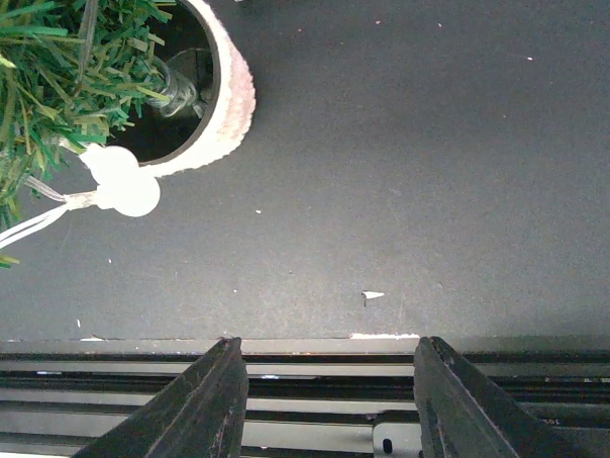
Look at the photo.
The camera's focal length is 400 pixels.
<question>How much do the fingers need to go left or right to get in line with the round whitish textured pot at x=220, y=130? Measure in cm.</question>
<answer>left 6.0</answer>
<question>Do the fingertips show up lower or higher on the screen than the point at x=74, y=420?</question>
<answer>higher</answer>
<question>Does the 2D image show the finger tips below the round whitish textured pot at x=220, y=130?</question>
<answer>yes</answer>
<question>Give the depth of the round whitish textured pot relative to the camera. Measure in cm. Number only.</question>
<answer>21.7</answer>
